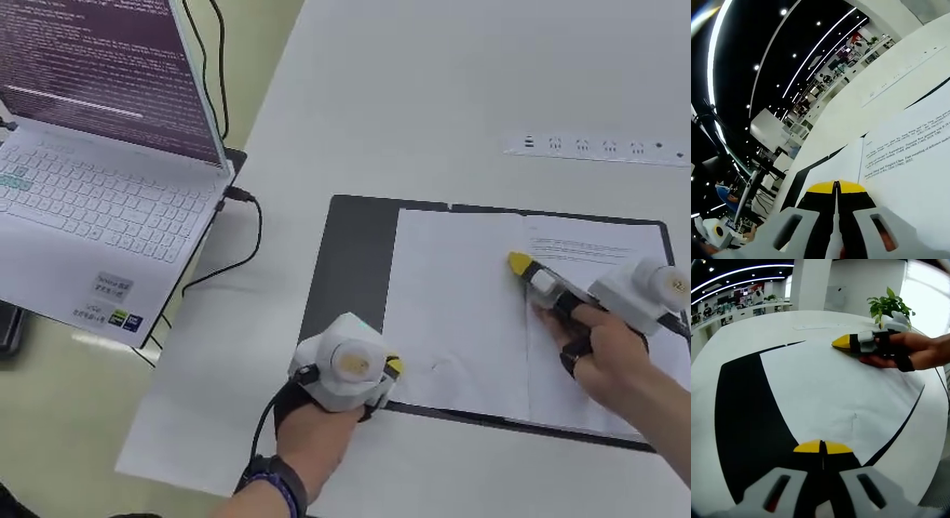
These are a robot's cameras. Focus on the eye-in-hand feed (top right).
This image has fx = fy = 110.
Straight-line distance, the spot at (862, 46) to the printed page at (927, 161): 449 cm.
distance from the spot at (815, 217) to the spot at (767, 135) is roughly 463 cm
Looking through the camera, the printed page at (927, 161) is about 6 cm away.
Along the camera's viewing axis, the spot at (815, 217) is 5 cm out.
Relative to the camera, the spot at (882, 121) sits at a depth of 16 cm.
